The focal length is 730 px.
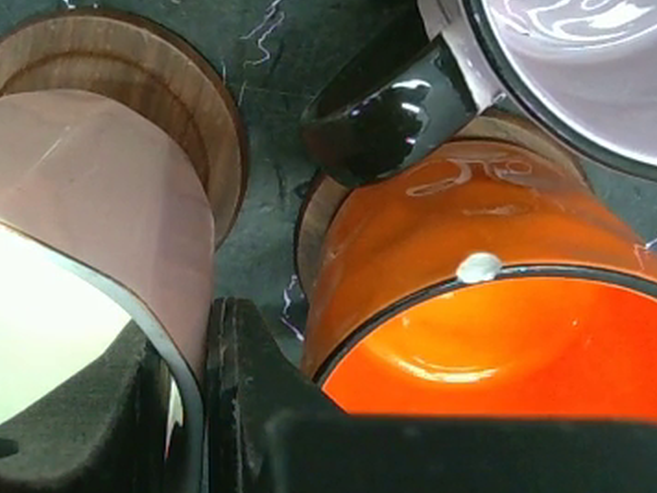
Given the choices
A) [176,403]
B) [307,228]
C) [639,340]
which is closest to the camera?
[176,403]

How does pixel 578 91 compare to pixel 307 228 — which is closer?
pixel 578 91

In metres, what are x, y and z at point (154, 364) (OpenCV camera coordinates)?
(-0.025, 0.017, 0.103)

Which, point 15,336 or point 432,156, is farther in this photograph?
point 432,156

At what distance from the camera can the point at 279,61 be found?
0.20 metres

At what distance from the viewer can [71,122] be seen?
0.15m

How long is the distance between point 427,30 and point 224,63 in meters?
0.06

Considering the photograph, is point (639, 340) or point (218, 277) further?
point (218, 277)

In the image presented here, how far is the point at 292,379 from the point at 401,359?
0.443 feet

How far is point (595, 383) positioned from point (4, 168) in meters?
0.16

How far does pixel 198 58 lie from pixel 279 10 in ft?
0.09

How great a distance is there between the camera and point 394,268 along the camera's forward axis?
0.15 metres

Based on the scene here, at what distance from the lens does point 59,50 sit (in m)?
0.19

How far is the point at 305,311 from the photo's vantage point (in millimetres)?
242

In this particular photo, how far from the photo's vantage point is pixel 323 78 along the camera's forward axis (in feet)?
0.68

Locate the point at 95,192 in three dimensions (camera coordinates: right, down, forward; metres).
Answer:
(-0.041, -0.009, 0.123)

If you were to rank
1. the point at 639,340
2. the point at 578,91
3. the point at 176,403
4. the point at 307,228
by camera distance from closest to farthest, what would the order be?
1. the point at 176,403
2. the point at 578,91
3. the point at 639,340
4. the point at 307,228

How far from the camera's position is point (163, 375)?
0.345 ft

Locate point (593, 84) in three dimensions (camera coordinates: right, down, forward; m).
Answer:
(0.058, -0.036, 0.167)

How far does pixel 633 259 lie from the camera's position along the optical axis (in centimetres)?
14.3

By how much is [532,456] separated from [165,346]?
0.252ft

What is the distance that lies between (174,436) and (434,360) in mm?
128

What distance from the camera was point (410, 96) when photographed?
12.3 cm
